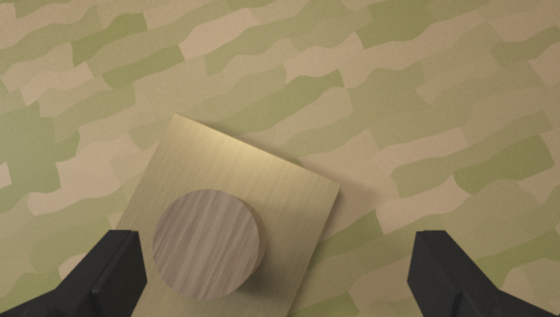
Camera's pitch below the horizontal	79°
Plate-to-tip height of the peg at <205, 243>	3.4 centimeters
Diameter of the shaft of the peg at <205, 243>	4.6 centimeters
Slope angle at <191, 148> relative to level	0°
